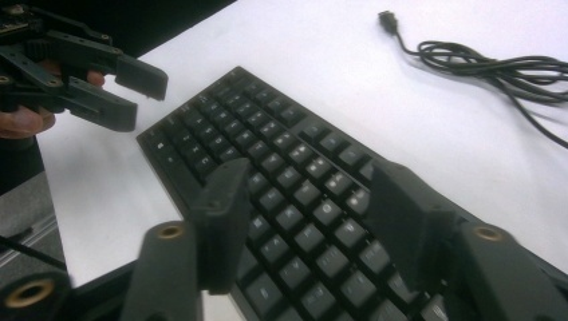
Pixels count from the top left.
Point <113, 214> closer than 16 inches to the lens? Yes.
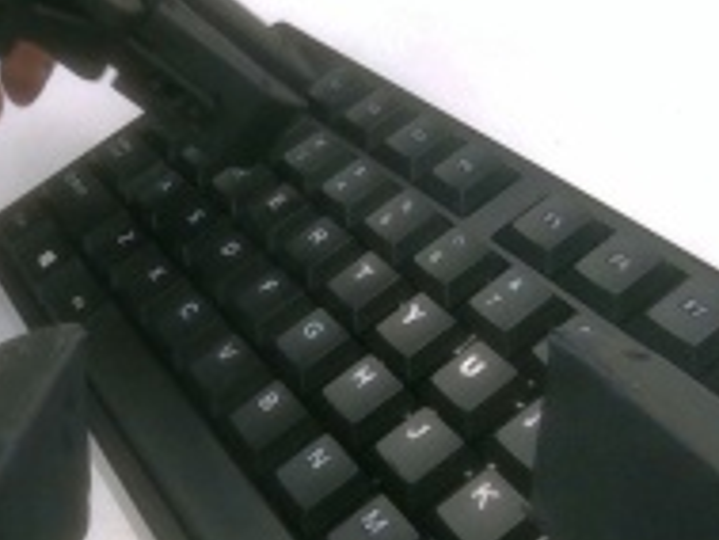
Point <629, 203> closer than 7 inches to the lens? No.
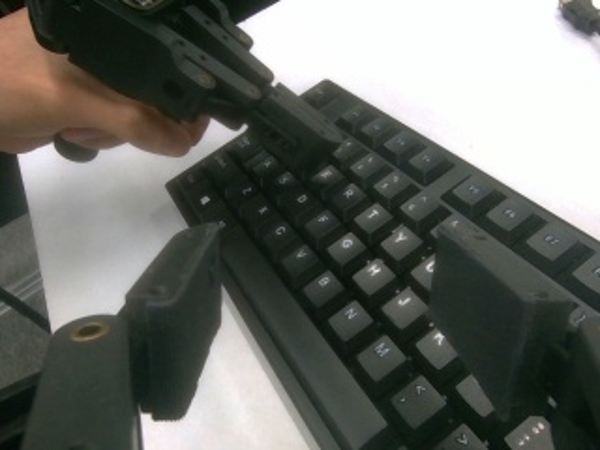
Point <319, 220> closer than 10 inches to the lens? Yes.
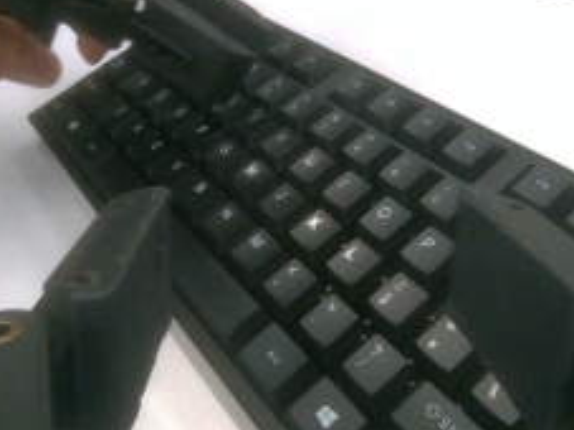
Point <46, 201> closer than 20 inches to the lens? Yes.
